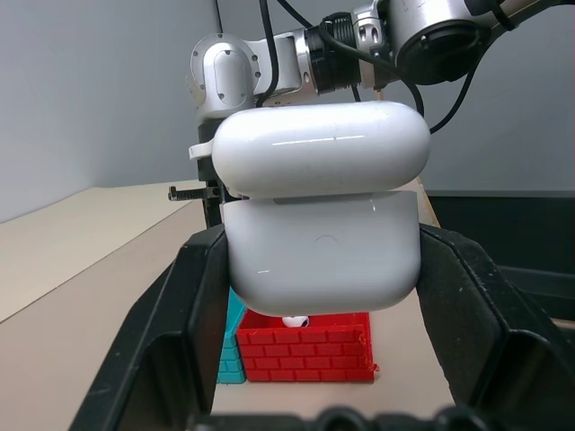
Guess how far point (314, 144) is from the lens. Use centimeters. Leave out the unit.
7.6
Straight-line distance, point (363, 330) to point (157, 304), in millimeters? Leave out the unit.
135
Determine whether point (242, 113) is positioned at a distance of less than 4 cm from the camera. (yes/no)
No.
